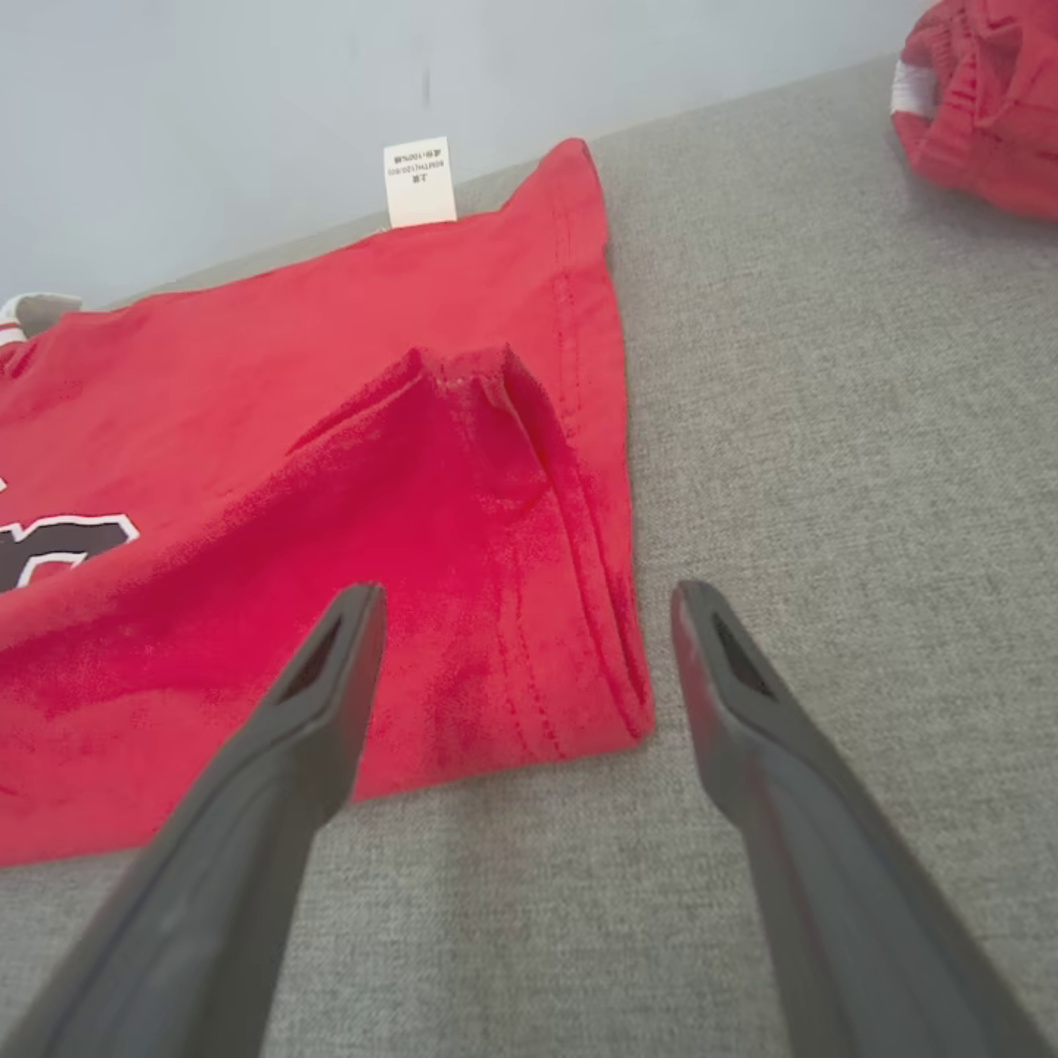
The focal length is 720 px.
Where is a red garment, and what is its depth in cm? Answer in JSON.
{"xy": [85, 519], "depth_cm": 20.1}
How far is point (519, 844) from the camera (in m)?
0.121
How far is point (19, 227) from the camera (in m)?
0.492
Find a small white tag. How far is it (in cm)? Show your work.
Position in the image: (418, 181)
Edge pixels: (413, 143), (423, 222)
Size in pixels = sqrt((423 - 413)^2 + (222 - 143)^2) = 80 px
Physical size: about 3.0 cm
Depth = focal length * physical size / size in pixels = 720 * 3.0 / 80 = 27.0 cm
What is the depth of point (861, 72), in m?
0.259
